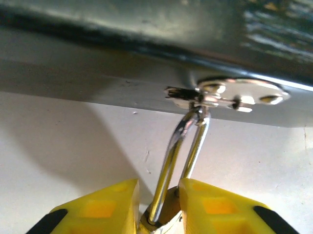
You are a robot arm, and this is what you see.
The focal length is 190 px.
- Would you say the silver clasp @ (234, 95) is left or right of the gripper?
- Right
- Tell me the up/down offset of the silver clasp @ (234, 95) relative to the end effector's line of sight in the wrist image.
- 5.0 cm up
